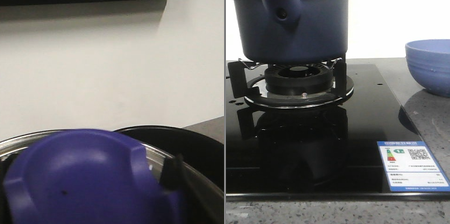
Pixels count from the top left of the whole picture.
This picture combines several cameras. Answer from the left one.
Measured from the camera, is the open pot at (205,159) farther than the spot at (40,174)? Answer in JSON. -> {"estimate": true}
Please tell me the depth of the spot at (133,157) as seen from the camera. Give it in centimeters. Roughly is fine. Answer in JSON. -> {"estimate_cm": 10}
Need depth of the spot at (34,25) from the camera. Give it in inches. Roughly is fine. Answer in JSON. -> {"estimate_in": 18}
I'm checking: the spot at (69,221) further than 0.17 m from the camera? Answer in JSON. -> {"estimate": false}
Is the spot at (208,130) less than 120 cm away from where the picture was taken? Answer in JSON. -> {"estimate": true}
